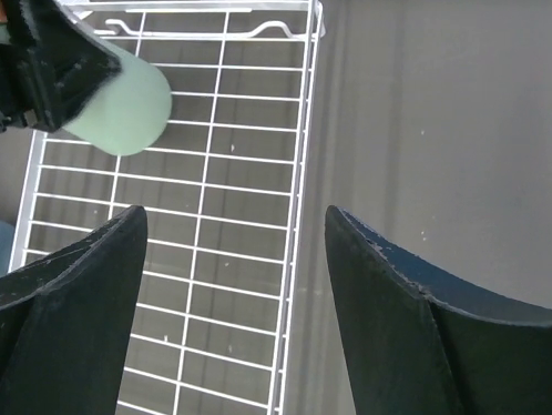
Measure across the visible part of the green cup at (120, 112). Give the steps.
Actual span ≈ 8.8 cm
Edges: (104, 151), (143, 60)
Apparent span = √((143 - 104)² + (151 - 60)²) = 99 px
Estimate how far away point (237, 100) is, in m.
0.417
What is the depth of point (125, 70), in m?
0.342
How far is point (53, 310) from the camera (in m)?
0.075
